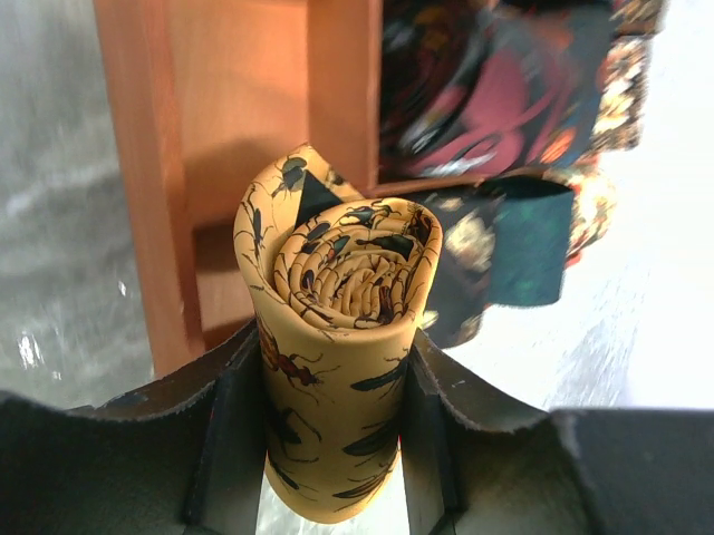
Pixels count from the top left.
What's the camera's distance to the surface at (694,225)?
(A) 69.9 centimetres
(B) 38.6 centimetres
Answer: (A) 69.9 centimetres
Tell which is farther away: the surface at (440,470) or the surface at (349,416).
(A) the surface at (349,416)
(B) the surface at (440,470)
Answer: (A) the surface at (349,416)
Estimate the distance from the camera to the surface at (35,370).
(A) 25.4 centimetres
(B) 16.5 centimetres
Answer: (B) 16.5 centimetres
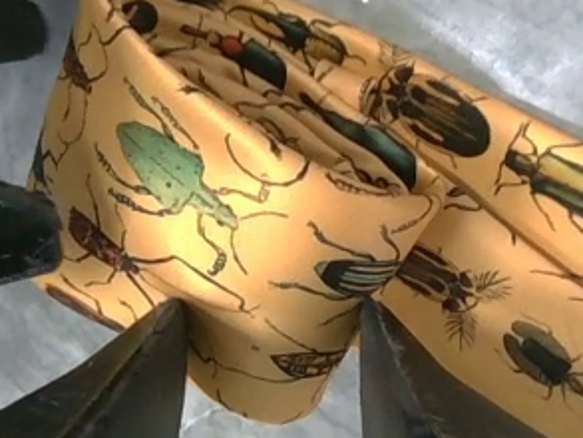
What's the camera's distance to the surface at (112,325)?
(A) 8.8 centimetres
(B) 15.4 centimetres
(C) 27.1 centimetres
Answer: (B) 15.4 centimetres
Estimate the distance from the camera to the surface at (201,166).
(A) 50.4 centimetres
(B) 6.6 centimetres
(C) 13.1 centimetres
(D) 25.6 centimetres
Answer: (C) 13.1 centimetres
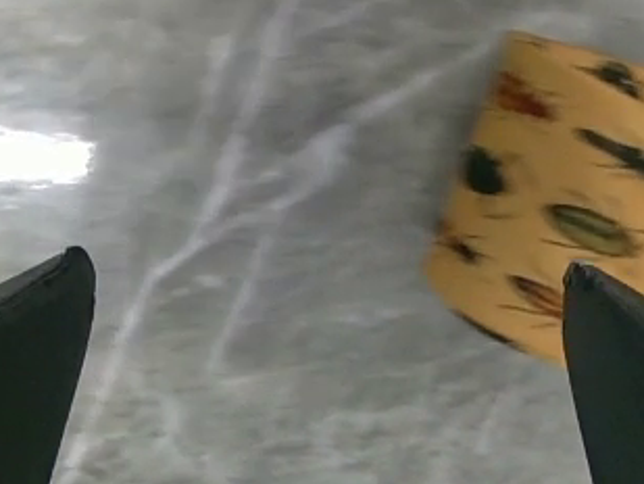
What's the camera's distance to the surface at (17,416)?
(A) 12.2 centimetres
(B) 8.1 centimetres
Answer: (A) 12.2 centimetres
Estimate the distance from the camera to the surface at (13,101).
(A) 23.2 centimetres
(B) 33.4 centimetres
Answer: (A) 23.2 centimetres
